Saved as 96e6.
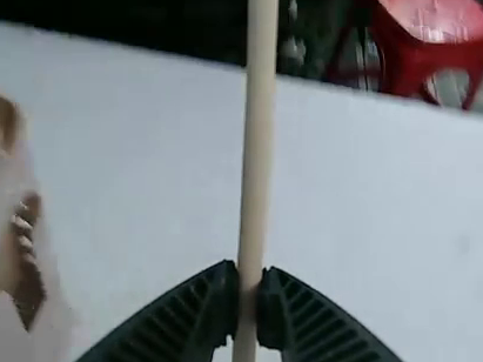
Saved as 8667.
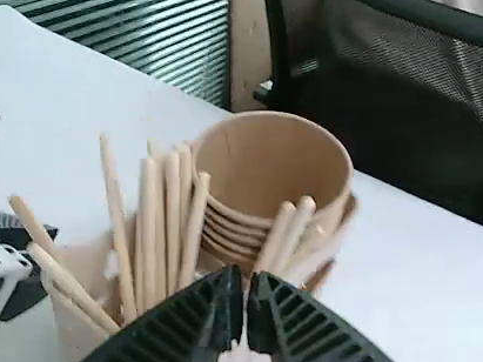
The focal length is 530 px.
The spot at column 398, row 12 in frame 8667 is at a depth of 0.59 m.
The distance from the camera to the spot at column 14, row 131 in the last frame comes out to 0.55 m.
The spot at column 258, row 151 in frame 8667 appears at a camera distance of 0.28 m.
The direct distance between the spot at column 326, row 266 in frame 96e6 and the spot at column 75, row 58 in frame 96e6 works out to 0.30 m.
